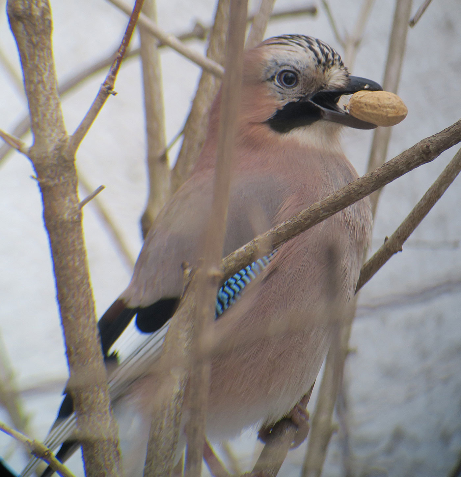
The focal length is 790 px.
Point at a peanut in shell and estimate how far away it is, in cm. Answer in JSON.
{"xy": [377, 108], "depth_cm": 35.1}
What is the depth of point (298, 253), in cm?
36.0
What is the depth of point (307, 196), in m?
0.38
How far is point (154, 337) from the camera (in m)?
0.36
